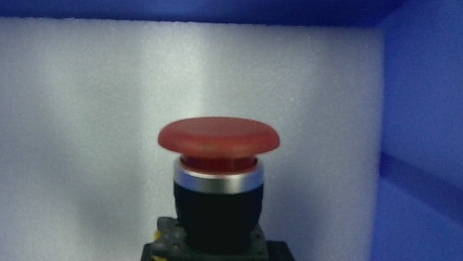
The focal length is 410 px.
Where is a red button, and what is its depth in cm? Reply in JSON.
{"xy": [220, 144], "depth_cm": 13.6}
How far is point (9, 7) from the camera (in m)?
0.165
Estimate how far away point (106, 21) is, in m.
0.173
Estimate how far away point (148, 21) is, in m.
0.174
